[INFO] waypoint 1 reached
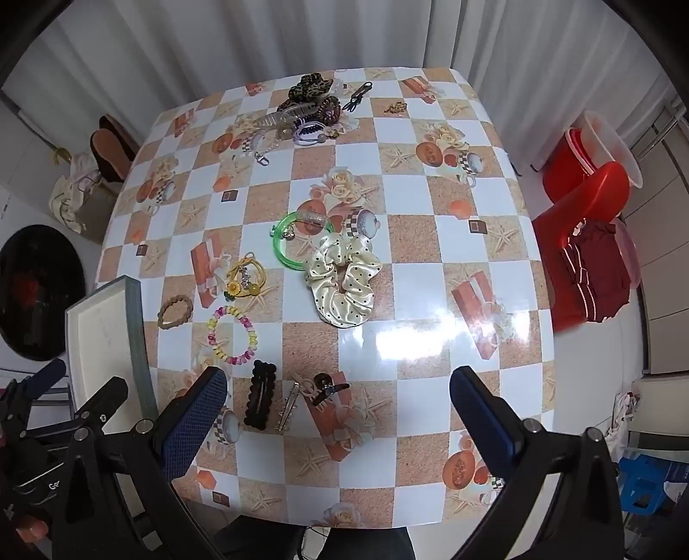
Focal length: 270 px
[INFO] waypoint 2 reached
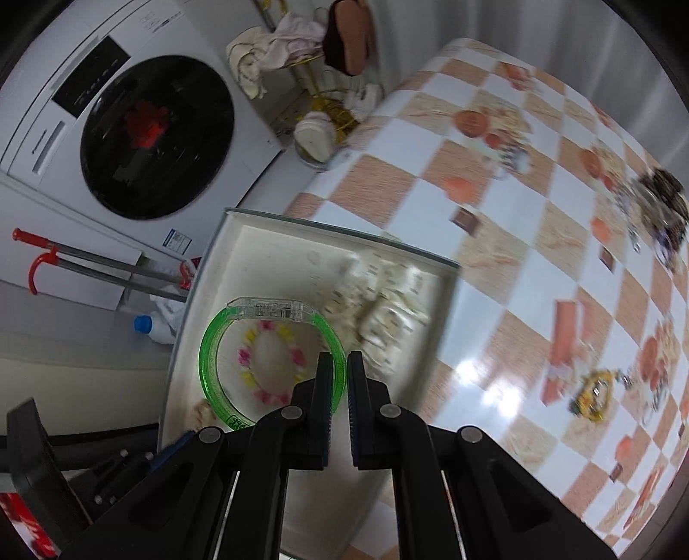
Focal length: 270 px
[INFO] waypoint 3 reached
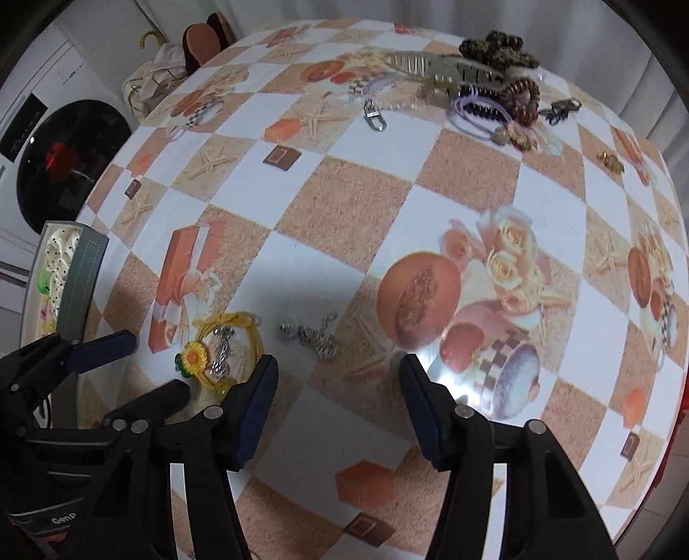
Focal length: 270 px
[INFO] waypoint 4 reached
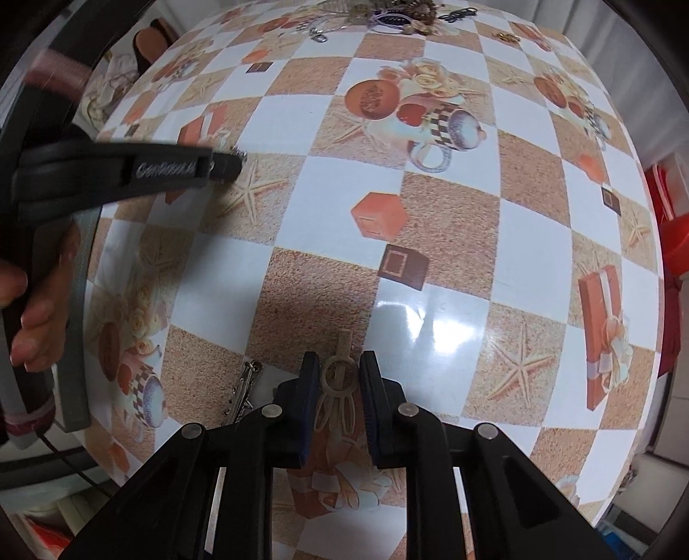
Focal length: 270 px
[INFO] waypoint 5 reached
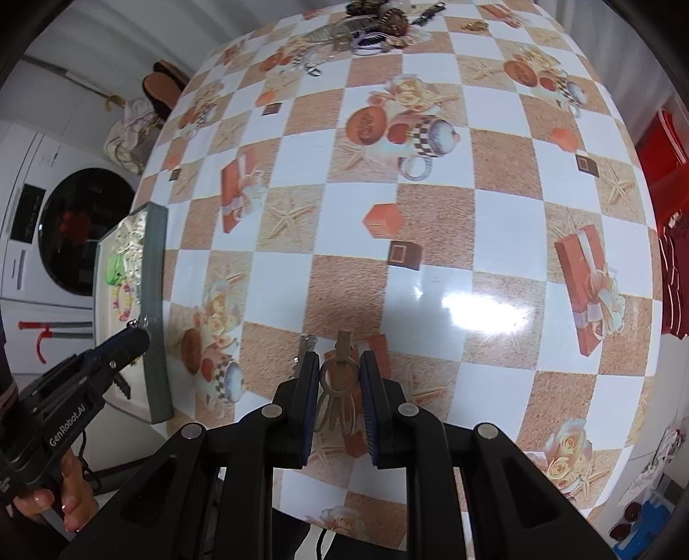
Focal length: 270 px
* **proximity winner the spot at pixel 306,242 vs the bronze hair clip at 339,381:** bronze hair clip at 339,381
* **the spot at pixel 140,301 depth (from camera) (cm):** 25.7
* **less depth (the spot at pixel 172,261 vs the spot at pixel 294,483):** spot at pixel 294,483
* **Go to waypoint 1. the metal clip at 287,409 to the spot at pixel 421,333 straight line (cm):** 17.3
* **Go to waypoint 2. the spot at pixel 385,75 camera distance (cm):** 62.6
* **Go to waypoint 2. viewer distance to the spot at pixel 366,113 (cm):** 72.2
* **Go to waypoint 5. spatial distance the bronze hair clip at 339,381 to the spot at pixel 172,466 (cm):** 9.5
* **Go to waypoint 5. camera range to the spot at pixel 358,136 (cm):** 21.9
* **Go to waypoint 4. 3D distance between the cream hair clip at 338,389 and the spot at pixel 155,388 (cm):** 13.6
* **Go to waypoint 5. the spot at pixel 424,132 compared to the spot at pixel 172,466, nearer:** spot at pixel 172,466
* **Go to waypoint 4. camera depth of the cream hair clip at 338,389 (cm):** 13.5
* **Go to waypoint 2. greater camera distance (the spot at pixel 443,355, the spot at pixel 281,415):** spot at pixel 443,355
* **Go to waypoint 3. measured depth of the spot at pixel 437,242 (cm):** 13.8
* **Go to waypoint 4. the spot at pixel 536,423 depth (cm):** 11.4
